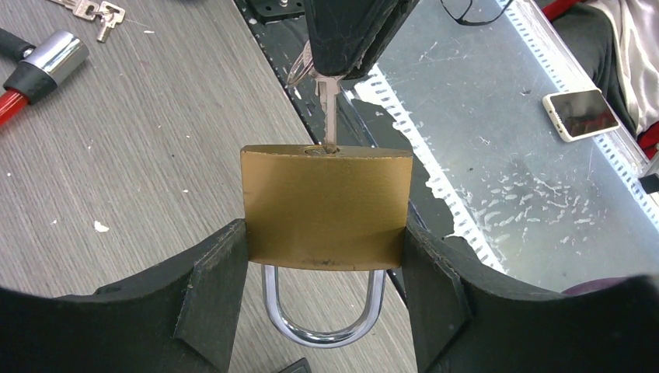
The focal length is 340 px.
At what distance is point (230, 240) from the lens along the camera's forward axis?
0.390 ft

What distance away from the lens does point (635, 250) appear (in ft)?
1.57

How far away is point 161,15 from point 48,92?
0.13 meters

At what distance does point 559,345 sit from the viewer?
0.164ft

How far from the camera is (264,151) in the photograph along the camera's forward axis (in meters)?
0.13

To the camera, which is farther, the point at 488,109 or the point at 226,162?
the point at 488,109

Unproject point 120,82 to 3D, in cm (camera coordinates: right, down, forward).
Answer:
(-17.5, -8.8, 28.0)

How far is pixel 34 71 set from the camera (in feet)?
0.78

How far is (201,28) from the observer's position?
0.33 m

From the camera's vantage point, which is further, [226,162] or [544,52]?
[544,52]

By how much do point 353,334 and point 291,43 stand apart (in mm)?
315

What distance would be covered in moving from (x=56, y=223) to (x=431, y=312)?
255 mm

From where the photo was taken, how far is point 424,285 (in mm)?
107

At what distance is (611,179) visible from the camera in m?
0.52

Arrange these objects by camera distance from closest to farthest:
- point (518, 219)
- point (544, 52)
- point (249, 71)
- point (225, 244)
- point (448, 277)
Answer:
point (448, 277) → point (225, 244) → point (249, 71) → point (518, 219) → point (544, 52)

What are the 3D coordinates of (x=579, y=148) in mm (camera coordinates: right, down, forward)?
(387, -61, 515)

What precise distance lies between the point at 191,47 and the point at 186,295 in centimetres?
30.2
